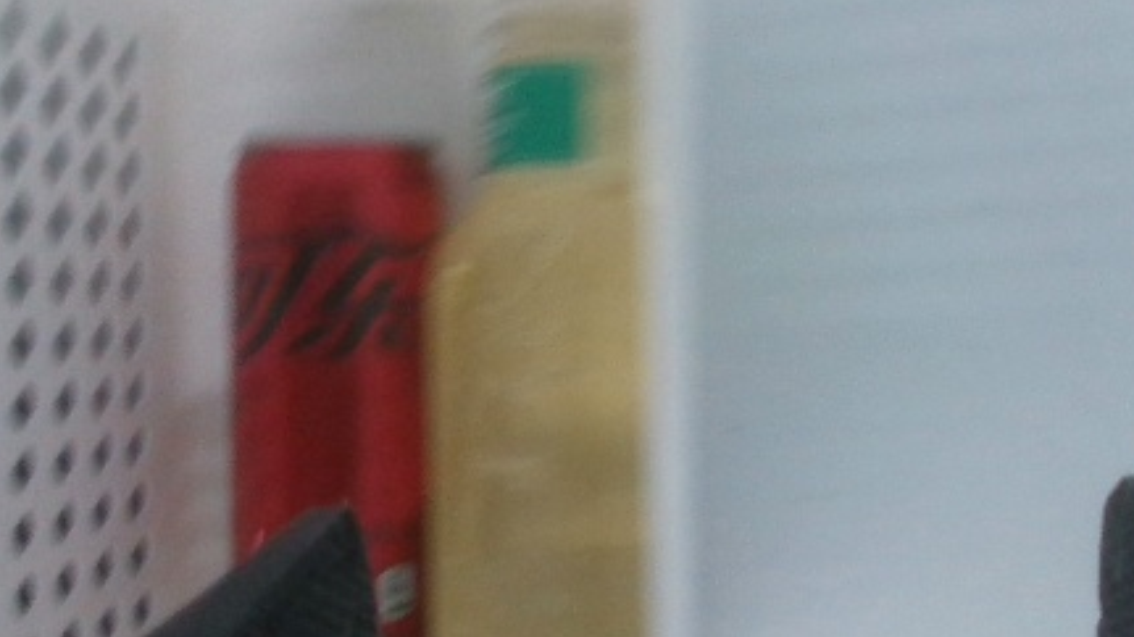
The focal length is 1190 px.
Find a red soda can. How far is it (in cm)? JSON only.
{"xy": [340, 425], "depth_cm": 30.3}
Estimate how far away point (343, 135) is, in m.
0.358
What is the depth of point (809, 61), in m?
0.366
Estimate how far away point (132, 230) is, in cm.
34.3
